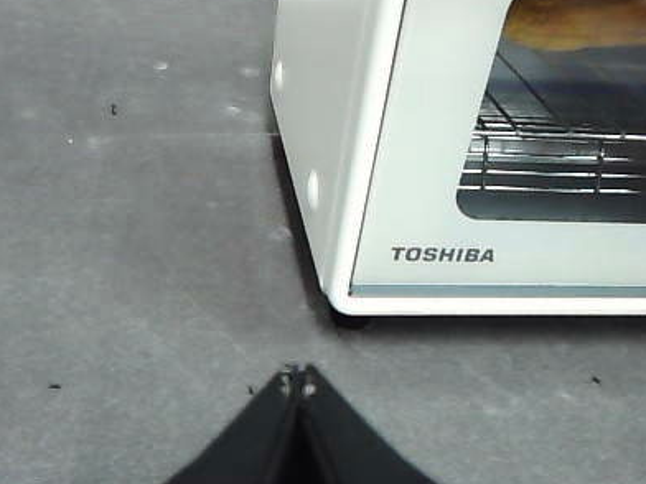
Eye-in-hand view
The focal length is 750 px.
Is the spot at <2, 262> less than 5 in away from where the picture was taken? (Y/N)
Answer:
N
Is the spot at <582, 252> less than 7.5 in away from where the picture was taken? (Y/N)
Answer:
N
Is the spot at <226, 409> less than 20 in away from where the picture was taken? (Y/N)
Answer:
Y
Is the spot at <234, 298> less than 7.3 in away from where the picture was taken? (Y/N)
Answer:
N
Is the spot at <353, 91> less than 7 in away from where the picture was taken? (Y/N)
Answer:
N
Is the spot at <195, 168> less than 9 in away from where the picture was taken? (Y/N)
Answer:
N
